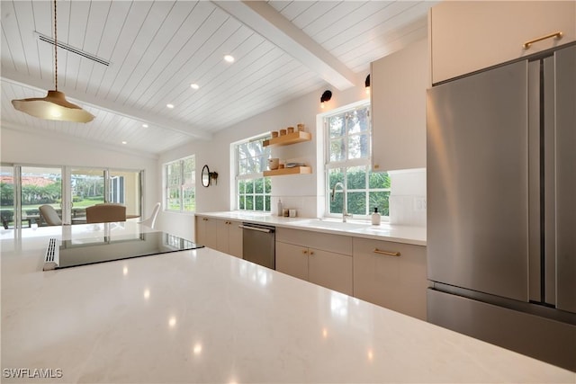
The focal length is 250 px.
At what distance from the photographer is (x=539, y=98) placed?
3.56ft

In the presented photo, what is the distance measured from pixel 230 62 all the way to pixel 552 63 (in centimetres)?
239

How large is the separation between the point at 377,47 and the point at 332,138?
1.07 m

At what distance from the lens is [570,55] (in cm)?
102

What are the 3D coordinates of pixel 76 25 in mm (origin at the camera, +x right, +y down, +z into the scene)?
(-1886, -1481, 2254)

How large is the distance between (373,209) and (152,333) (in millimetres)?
2397

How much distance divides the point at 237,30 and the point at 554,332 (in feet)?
8.78

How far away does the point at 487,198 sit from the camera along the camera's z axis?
121 centimetres

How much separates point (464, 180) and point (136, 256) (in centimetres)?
159

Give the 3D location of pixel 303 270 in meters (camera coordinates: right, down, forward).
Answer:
(0.14, 0.69, 2.24)

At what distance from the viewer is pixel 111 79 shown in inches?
128

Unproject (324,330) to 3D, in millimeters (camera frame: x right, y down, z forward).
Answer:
(71, 272, 497)

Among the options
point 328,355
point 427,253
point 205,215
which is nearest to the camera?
point 328,355

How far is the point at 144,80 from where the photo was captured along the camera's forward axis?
3172 millimetres

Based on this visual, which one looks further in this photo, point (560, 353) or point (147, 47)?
point (147, 47)

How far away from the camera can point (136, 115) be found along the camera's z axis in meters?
4.15

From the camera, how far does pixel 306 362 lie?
0.40 meters

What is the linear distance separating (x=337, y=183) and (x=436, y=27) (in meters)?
1.54

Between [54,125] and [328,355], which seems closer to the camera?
[328,355]

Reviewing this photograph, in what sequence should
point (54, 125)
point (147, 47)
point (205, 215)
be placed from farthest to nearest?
point (54, 125)
point (205, 215)
point (147, 47)

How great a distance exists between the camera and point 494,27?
1242 millimetres

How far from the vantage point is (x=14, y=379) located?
14.5 inches

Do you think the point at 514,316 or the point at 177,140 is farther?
the point at 177,140
